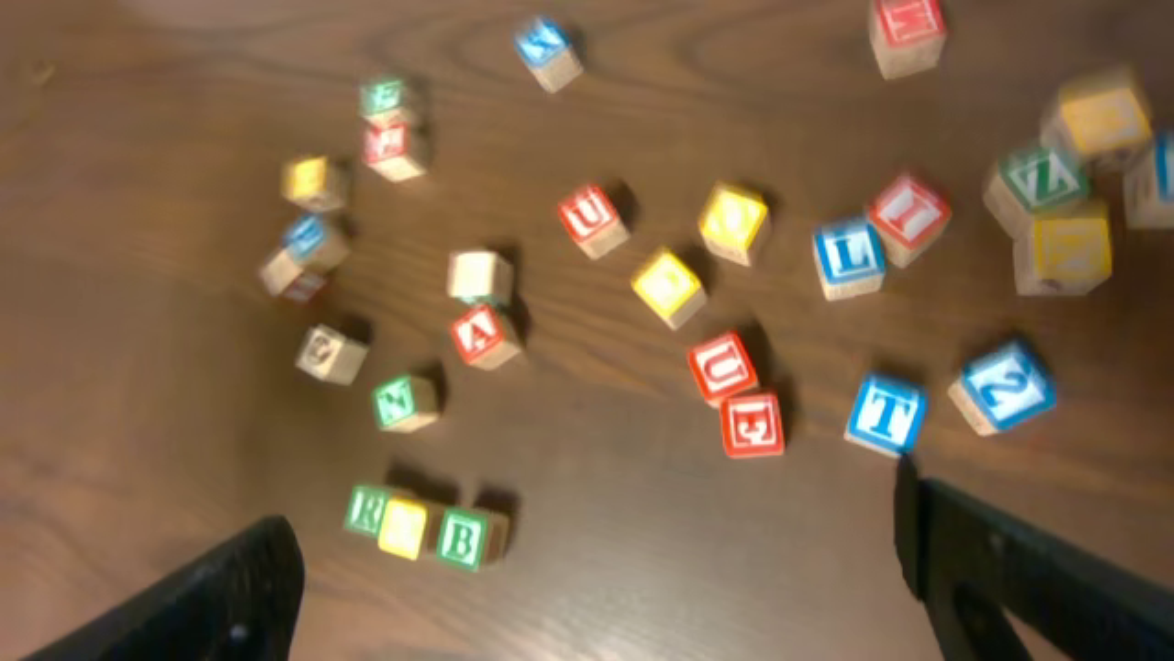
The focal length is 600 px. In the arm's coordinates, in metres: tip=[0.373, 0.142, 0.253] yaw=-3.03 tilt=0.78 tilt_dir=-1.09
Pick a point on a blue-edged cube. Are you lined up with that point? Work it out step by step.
Blue-edged cube: pixel (540, 39)
Where the gripper would land if lowered vertically: (740, 515)
Gap right in the picture ≈ -0.115 m
Gap up in the picture ≈ 0.323 m
Picture right, in the arm's axes = (cos(yaw), sin(yaw)) = (cos(-3.03), sin(-3.03)) = (-0.994, -0.111)
Picture up, in the arm's axes = (-sin(yaw), cos(yaw)) = (0.111, -0.994)
Move = gap right × picture right + gap up × picture up = -0.115 × (-0.994, -0.111) + 0.323 × (0.111, -0.994) = (0.150, -0.308) m
Goal = tip + move = (0.373, 0.142) + (0.150, -0.308) = (0.523, -0.166) m
Length of the move = √(0.150² + (-0.308)²) = 0.343 m
Lined up (within 0.02 m)? 0.343 ≥ 0.02, so no
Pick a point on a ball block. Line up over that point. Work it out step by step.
Ball block: pixel (850, 254)
Where the gripper would land if lowered vertically: (740, 515)
Gap right in the picture ≈ 0.069 m
Gap up in the picture ≈ 0.136 m
Picture right, in the arm's axes = (cos(yaw), sin(yaw)) = (cos(-3.03), sin(-3.03)) = (-0.994, -0.111)
Picture up, in the arm's axes = (-sin(yaw), cos(yaw)) = (0.111, -0.994)
Move = gap right × picture right + gap up × picture up = 0.069 × (-0.994, -0.111) + 0.136 × (0.111, -0.994) = (-0.053, -0.143) m
Goal = tip + move = (0.373, 0.142) + (-0.053, -0.143) = (0.320, -0.001) m
Length of the move = √((-0.053)² + (-0.143)²) = 0.153 m
Lined up before moving (within 0.02 m)? 0.153 ≥ 0.02, so no
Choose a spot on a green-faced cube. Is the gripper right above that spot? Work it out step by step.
Green-faced cube: pixel (1037, 184)
Where the gripper would land if lowered vertically: (740, 515)
Gap right in the picture ≈ 0.159 m
Gap up in the picture ≈ 0.162 m
Picture right, in the arm's axes = (cos(yaw), sin(yaw)) = (cos(-3.03), sin(-3.03)) = (-0.994, -0.111)
Picture up, in the arm's axes = (-sin(yaw), cos(yaw)) = (0.111, -0.994)
Move = gap right × picture right + gap up × picture up = 0.159 × (-0.994, -0.111) + 0.162 × (0.111, -0.994) = (-0.140, -0.179) m
Goal = tip + move = (0.373, 0.142) + (-0.140, -0.179) = (0.233, -0.037) m
Length of the move = √((-0.140)² + (-0.179)²) = 0.227 m
Lined up (within 0.02 m)? 0.227 ≥ 0.02, so no
